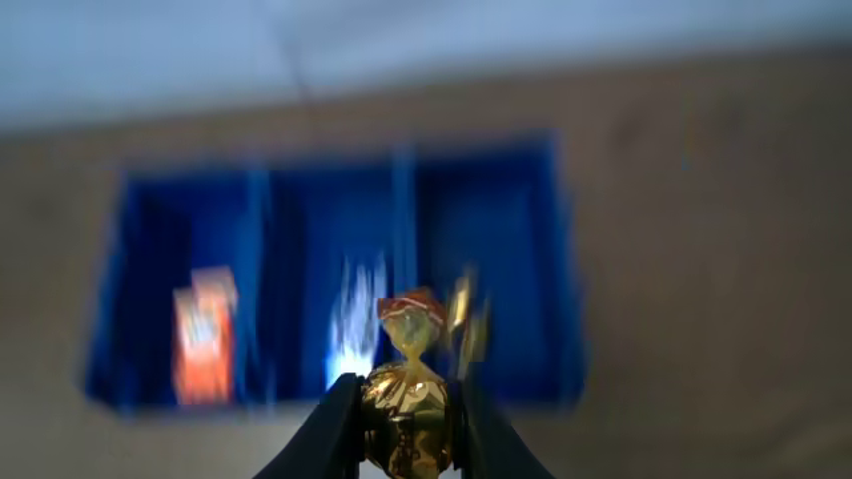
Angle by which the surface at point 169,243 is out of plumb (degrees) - 3 degrees
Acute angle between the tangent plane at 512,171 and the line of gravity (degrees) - 3 degrees
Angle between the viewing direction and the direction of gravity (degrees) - 21 degrees
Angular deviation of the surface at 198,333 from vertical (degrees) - 85 degrees
